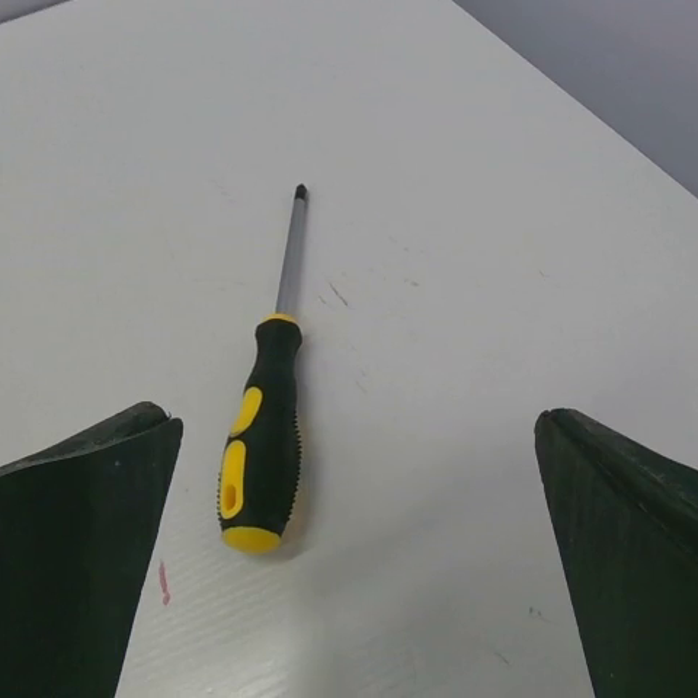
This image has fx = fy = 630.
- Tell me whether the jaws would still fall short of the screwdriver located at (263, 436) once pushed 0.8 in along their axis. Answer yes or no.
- Yes.
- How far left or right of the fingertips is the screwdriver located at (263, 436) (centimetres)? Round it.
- 4 cm left.
